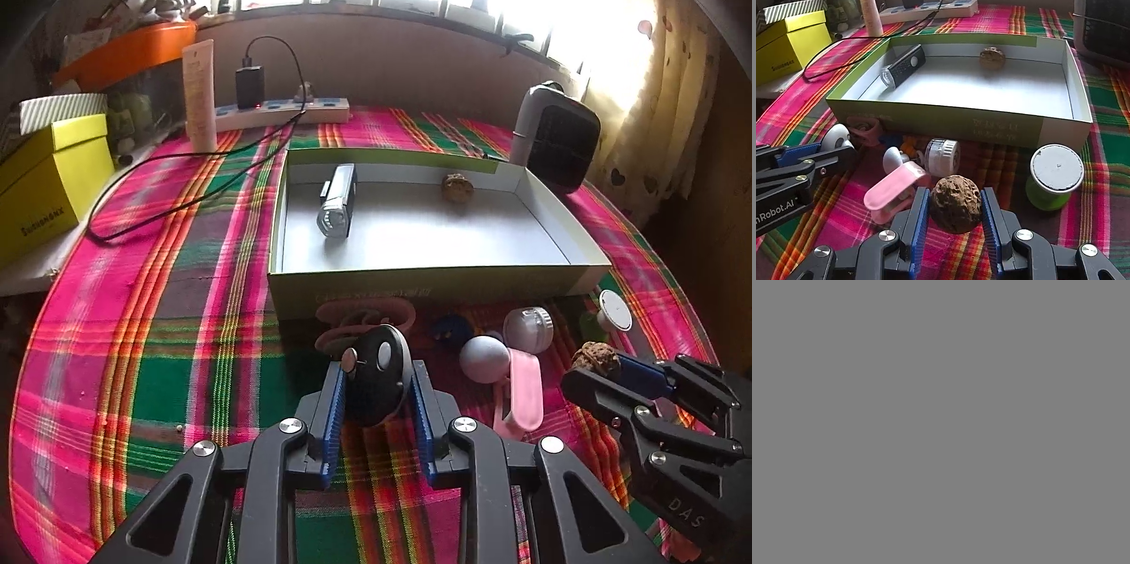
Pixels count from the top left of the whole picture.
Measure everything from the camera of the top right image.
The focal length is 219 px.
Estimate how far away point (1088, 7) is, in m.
0.197
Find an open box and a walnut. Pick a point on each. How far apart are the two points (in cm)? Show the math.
Open box: pixel (961, 115), depth: about 15.8 cm
Walnut: pixel (956, 206), depth: about 10.0 cm
Offset in the image plane: about 4.9 cm
Depth offset = 15.8 - 10.0 = 5.8 cm
Straight-line distance = sqrt(offset in the image plane^2 + depth offset^2) = sqrt(4.9^2 + 5.8^2) = 7.6 cm
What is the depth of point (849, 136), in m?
0.175
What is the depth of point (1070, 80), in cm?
19.5
